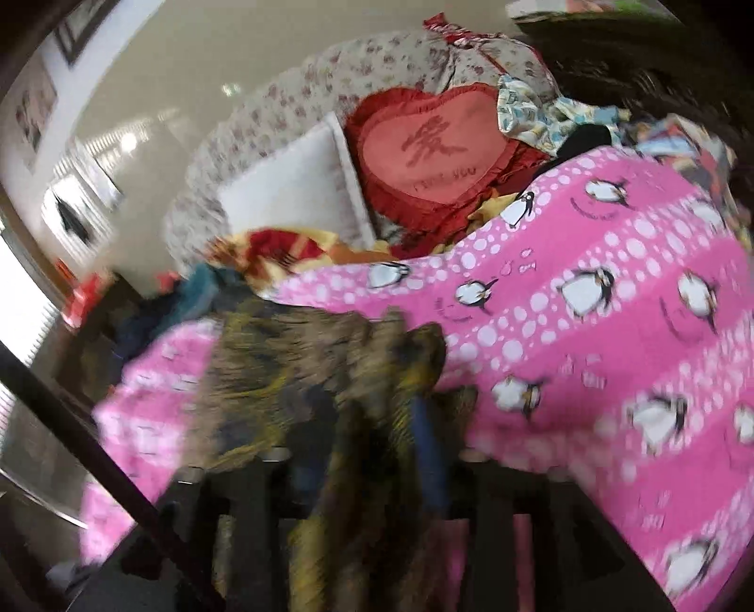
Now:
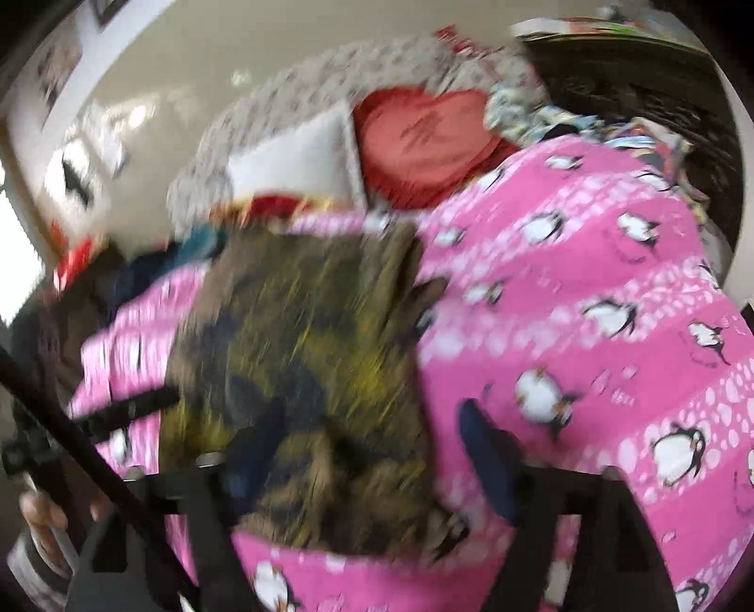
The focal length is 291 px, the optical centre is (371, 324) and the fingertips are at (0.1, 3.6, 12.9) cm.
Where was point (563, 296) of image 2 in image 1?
[610, 395]
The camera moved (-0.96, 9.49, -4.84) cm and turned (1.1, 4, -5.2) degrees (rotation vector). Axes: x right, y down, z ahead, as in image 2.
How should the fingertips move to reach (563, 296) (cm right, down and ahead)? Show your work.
Match in image 1: (610, 395)
Lens distortion: too large to triangulate
Estimated depth ~ 21.3 cm
Right of the camera ~ 16.7 cm
Down from the camera ~ -2.5 cm
Offset = (right, down, depth) - fingertips = (16.7, -2.5, 21.3) - (0.1, 3.6, 12.9) = (16.6, -6.1, 8.4) cm
Would closing now pinch that exact spot? no
